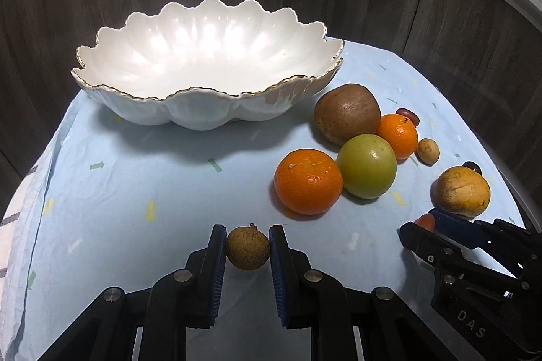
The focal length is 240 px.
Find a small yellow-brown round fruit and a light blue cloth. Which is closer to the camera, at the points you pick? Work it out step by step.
Small yellow-brown round fruit: pixel (246, 244), depth ≈ 11.1 cm
Light blue cloth: pixel (126, 222), depth ≈ 14.4 cm
Comparison: 11.1 < 14.4
Closer to the camera: small yellow-brown round fruit
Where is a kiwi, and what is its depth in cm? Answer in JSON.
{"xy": [346, 111], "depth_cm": 17.4}
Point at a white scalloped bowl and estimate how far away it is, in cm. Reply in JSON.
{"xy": [208, 65], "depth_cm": 27.8}
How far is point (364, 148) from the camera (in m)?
0.148
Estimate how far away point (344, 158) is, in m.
0.157
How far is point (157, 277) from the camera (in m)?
0.124
